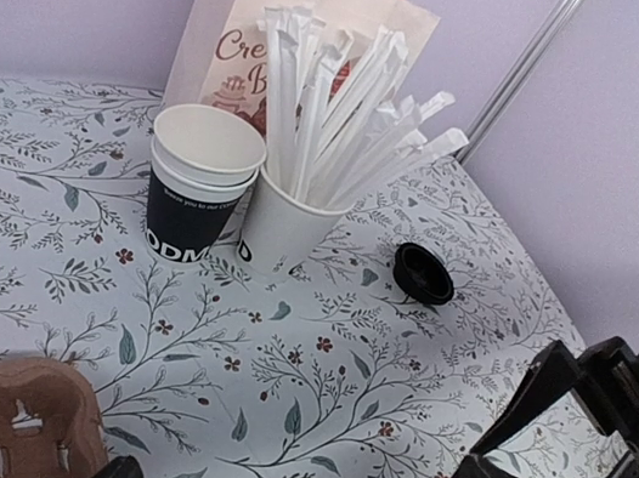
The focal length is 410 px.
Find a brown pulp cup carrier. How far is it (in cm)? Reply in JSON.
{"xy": [9, 440], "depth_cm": 20.8}
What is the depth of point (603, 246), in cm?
62.8
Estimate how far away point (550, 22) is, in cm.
65.1
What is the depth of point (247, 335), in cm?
34.8
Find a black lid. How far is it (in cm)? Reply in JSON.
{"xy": [422, 274], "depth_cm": 50.3}
